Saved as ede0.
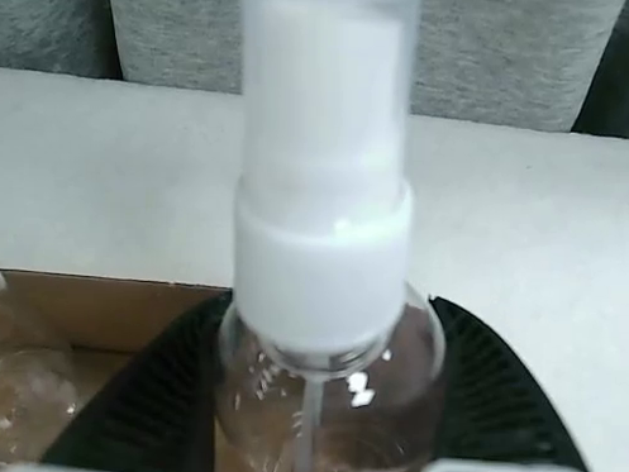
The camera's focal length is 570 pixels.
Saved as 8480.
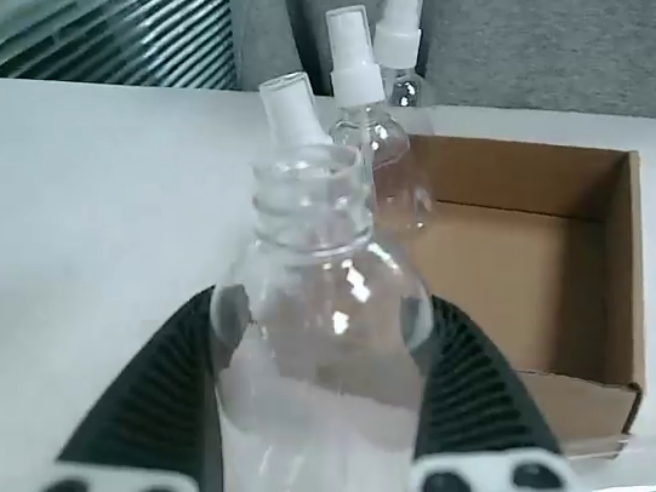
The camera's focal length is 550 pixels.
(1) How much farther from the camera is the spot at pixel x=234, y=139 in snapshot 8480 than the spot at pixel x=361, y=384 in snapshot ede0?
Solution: 16.0 inches
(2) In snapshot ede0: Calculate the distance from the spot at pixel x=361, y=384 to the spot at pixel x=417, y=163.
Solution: 6.0 inches
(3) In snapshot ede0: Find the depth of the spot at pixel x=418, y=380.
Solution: 4.2 inches
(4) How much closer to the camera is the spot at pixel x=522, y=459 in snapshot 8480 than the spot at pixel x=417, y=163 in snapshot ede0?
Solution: 6.4 inches
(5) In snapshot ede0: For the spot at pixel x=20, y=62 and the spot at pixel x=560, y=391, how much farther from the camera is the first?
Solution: 2.7 inches
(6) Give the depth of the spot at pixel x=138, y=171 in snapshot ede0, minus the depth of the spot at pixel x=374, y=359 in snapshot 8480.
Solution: 5.2 inches
